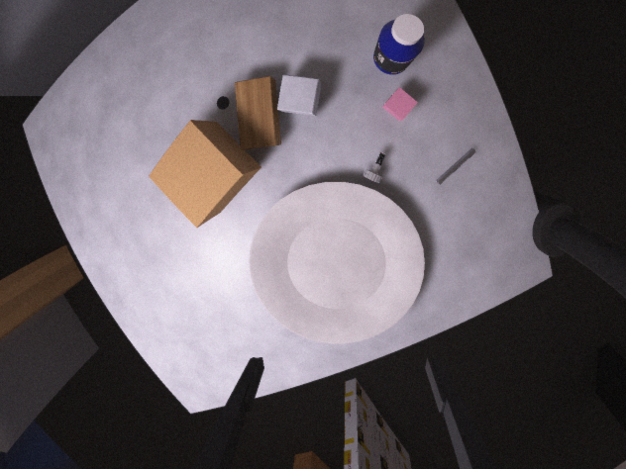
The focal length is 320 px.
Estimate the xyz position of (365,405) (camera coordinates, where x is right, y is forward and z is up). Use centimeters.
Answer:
(25.8, 150.5, -89.2)

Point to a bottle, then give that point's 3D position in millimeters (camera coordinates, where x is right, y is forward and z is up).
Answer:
(399,44), at (81, 273, 190)

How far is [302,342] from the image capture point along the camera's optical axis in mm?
515

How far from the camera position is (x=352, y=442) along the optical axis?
1177 mm

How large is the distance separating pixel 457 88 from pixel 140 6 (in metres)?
0.504

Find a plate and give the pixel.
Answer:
[337, 262]

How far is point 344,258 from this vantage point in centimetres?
45.9

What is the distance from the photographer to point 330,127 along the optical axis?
0.410 meters

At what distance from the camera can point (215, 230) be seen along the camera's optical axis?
18.53 inches

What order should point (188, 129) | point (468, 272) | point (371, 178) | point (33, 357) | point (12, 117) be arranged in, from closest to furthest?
point (188, 129) → point (371, 178) → point (468, 272) → point (33, 357) → point (12, 117)

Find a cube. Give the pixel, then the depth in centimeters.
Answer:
[299, 95], 36.1 centimeters

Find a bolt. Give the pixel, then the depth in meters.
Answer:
(375,169), 0.404 meters

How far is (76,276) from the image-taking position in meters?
1.542

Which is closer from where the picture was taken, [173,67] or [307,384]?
[173,67]

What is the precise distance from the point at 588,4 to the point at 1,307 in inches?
124.91

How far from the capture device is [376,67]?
0.380 meters

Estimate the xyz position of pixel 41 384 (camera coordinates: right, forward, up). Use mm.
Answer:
(-1549, 1223, -815)

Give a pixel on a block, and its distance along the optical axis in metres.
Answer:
(258, 113), 0.383 metres

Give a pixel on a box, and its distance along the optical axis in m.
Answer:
(203, 170), 0.360 m

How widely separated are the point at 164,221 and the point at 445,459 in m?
2.378

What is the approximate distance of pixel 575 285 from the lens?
4.269 feet

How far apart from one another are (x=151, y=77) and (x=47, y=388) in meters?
1.869
